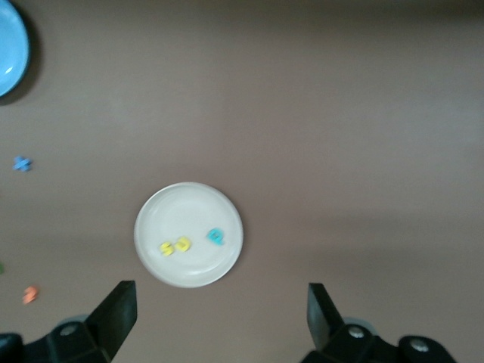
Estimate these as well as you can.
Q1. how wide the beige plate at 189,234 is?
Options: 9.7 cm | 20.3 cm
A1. 20.3 cm

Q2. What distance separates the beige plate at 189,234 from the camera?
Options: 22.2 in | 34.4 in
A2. 22.2 in

